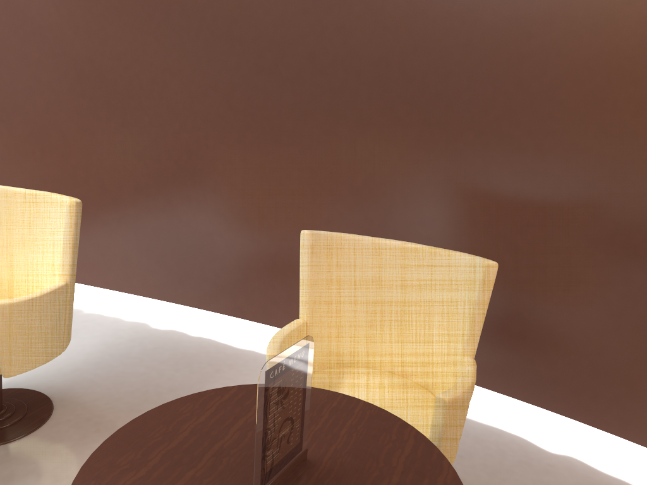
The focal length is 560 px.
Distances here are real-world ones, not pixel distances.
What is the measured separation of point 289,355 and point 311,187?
6.69 feet

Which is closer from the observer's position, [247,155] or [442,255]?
[442,255]

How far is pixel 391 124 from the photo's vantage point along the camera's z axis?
2864 mm

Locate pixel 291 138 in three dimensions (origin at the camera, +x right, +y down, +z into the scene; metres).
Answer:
(-0.18, -0.58, 3.13)

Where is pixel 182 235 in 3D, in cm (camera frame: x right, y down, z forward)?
(-90, -4, 356)

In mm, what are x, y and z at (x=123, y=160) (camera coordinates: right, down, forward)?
(-1276, -522, 3575)

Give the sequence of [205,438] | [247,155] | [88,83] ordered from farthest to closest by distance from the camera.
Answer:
[88,83], [247,155], [205,438]

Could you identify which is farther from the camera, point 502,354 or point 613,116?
point 502,354

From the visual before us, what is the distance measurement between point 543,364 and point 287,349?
195 cm

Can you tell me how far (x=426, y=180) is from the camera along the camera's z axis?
2.84m

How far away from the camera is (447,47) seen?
265 cm

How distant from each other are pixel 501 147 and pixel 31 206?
2220 millimetres

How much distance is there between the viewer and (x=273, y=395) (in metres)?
1.15

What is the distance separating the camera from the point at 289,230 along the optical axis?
326 cm

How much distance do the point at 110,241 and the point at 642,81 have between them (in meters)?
3.16

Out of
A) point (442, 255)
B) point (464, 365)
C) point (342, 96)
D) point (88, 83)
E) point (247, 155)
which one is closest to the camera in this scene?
point (464, 365)

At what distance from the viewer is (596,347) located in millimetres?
2545

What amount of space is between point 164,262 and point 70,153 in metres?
0.96

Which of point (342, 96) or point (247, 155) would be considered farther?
point (247, 155)

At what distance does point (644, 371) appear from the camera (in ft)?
8.01

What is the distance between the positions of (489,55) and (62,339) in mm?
2280

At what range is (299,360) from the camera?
1.22 meters

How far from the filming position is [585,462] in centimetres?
252
